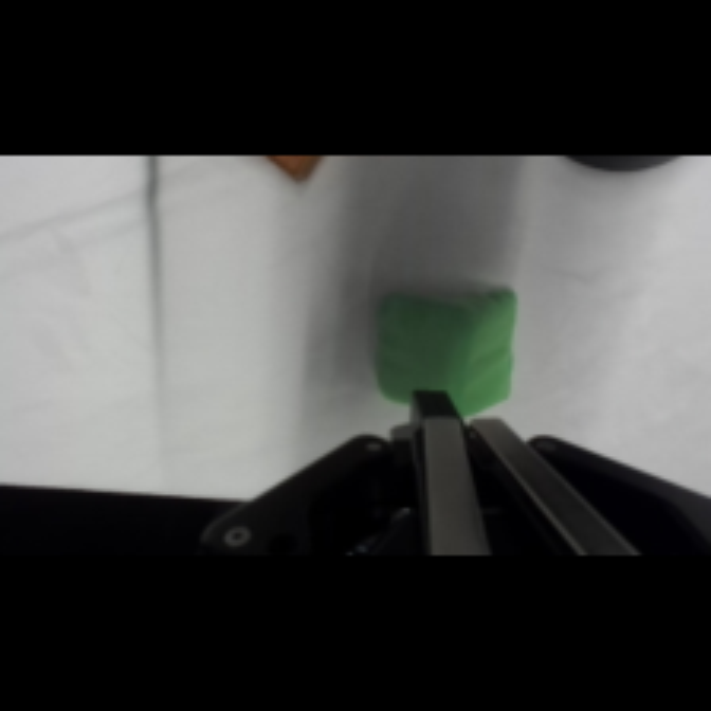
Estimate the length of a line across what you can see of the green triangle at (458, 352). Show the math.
Actual span ≈ 9.5 cm
Edges: (376, 352), (512, 352)
Span in the image = 512 - 376 = 136 px
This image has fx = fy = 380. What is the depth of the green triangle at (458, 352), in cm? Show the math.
Depth = focal length · actual span / span in the image = 380 · 9.5 / 136 = 26.5 cm
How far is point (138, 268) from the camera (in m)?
0.262
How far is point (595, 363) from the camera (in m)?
0.301
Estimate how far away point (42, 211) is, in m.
0.247
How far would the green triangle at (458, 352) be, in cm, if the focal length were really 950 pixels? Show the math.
Depth = focal length · actual span / span in the image = 950 · 9.5 / 136 = 66.4 cm
